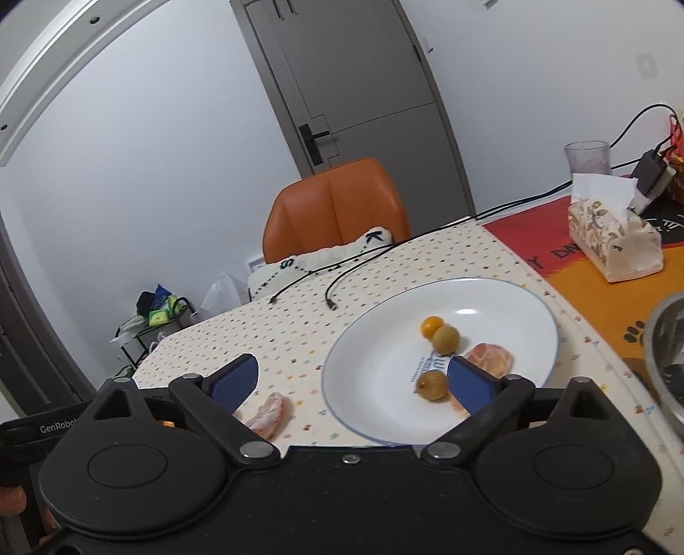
Q1. How far does the tissue box at (611, 238) sit from the small orange fruit at (431, 326)? Use centimeters.
A1. Just about 22.0cm.

Q2. From where this photo was taken, how far away is the pomelo segment at (269, 412)? Use centimeters.
A2. Approximately 28.1cm.

Q3. Does the small orange fruit at (431, 326) appear closer to the camera than pixel (452, 107) in this picture? Yes or no?
A3. Yes

Q4. Find the distance between the white plate at (376, 341) and the camera. Use centimeters.
A4. It's about 32.5cm away.

Q5. Figure out the depth difference between pixel (390, 114) and the closer pixel (395, 341)
Use centimeters.
A5. Estimated 122.3cm.

Q6. How long would a straight line from the white plate at (376, 341) to the pomelo segment at (269, 412) be? Use centimeters.
A6. Straight line: 13.0cm.

